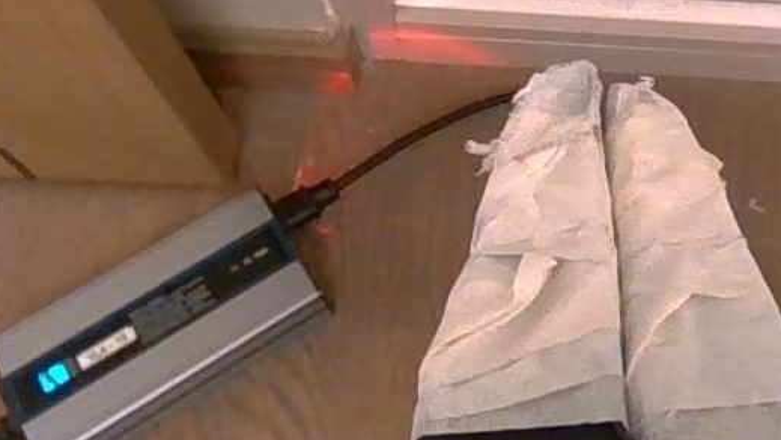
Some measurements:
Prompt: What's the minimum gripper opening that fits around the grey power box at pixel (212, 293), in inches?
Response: 4.0 in

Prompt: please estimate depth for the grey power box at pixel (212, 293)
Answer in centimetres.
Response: 67.3 cm

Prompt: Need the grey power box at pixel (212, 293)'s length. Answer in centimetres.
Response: 21.1 cm

